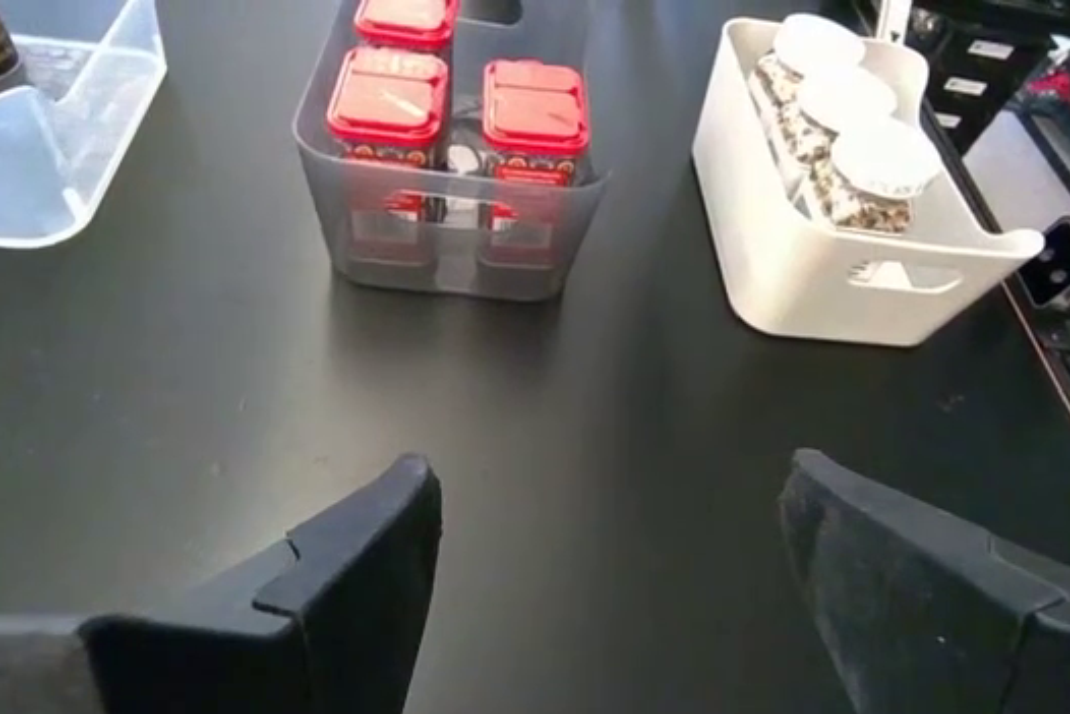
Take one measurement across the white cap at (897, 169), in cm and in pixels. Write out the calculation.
True span ≈ 4.3 cm
Edge pixels: (855, 126), (921, 193)
Apparent span = √((921 − 855)² + (193 − 126)²) = 94 px
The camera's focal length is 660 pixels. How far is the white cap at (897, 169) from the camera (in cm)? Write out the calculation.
Distance = focal length × true span ÷ apparent span = 660 × 4.3 ÷ 94 = 30.2 cm
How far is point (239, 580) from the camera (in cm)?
6.4
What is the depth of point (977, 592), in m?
0.06
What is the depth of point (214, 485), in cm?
26.5
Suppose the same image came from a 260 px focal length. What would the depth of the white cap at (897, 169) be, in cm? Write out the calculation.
Distance = focal length × true span ÷ apparent span = 260 × 4.3 ÷ 94 = 11.9 cm
